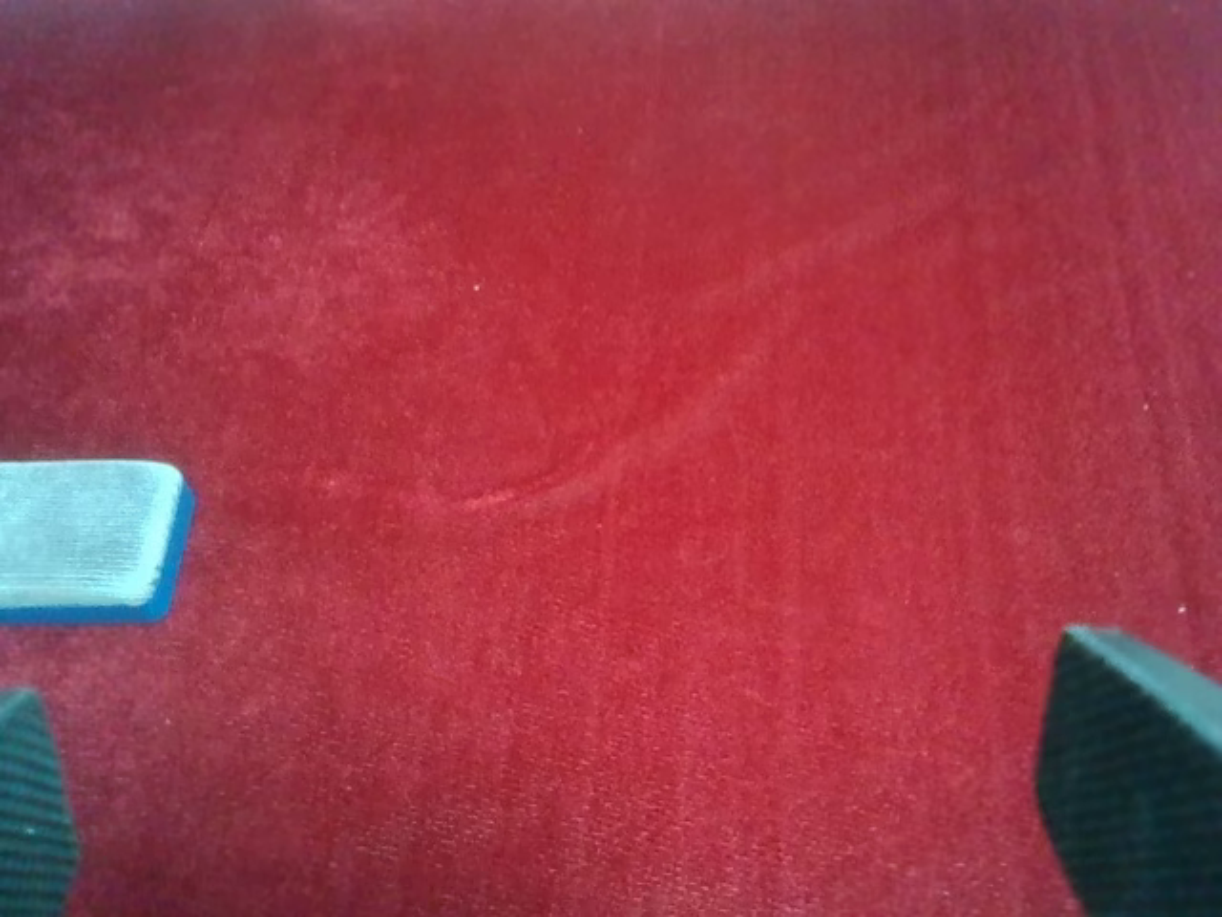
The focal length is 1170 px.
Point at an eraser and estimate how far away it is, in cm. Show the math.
Position in the image: (86, 541)
Edges: (97, 461), (97, 623)
Span in the image = 623 − 461 = 162 px
True span ≈ 5.7 cm
Depth = focal length × true span / span in the image = 1170 × 5.7 / 162 = 41.2 cm
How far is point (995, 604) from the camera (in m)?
0.391
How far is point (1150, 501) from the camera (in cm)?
40.9
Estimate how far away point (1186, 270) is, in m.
0.465
